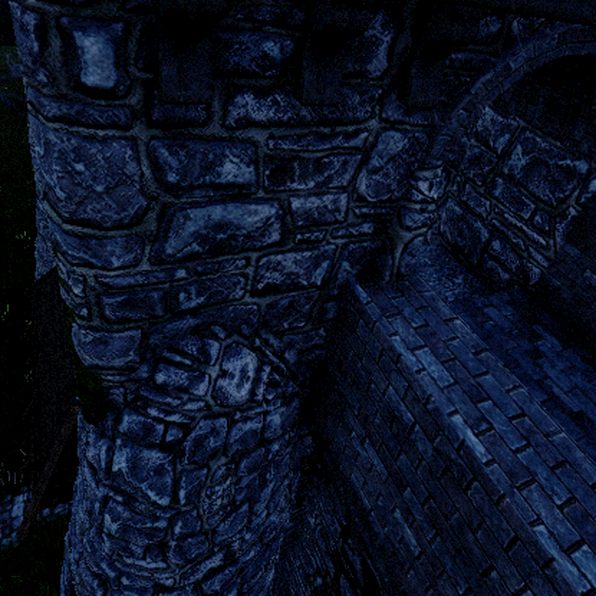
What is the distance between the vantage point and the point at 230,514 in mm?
5991

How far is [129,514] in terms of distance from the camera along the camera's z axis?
529cm

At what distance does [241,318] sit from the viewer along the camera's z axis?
4898 millimetres

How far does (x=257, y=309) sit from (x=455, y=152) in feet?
24.1

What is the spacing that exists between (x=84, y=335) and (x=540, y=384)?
5317mm

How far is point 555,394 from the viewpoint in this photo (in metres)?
5.81

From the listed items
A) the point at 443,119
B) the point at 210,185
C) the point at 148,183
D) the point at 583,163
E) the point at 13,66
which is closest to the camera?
the point at 148,183

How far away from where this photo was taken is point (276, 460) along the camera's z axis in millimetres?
6262

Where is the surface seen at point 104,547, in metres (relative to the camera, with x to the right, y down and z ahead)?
(-2.26, 2.89, 6.03)

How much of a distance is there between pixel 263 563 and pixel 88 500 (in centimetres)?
303

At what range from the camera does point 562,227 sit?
641cm

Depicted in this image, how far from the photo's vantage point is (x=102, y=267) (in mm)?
3822

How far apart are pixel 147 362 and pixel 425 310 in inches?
115

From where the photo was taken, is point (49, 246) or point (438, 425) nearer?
point (438, 425)

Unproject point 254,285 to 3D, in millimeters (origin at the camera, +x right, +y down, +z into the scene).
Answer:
(-419, -156, 4642)

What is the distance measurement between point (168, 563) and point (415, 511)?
306 centimetres

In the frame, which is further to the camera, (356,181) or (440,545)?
(440,545)

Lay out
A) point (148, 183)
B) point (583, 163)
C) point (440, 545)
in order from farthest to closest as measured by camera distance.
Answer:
point (583, 163), point (440, 545), point (148, 183)

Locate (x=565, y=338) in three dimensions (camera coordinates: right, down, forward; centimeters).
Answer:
(390, 56, 660)

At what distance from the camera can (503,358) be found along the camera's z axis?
611 centimetres

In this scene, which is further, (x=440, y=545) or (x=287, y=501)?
(x=287, y=501)

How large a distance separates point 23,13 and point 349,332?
13.4 ft

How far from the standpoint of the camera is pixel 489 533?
3.87 m
